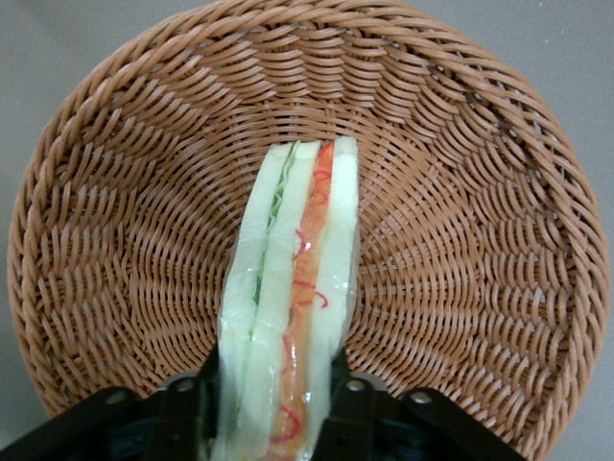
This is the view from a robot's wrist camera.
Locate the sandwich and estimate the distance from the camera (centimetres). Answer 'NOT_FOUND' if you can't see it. (x=298, y=279), 14 cm
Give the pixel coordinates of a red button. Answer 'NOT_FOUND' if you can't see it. NOT_FOUND
